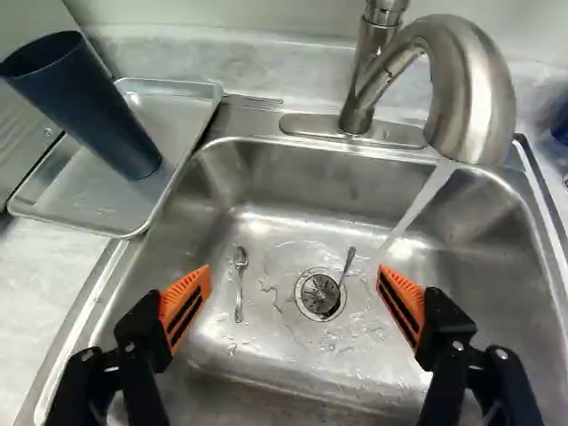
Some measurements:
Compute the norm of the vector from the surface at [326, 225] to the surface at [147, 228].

Roughly 35 cm

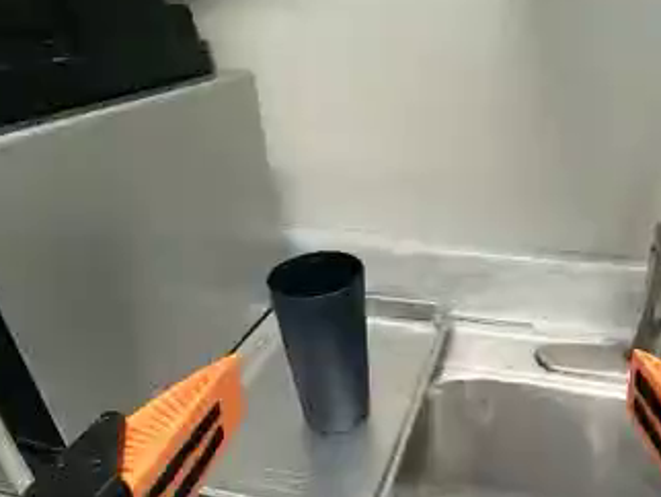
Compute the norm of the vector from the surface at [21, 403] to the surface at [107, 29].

Roughly 28 cm

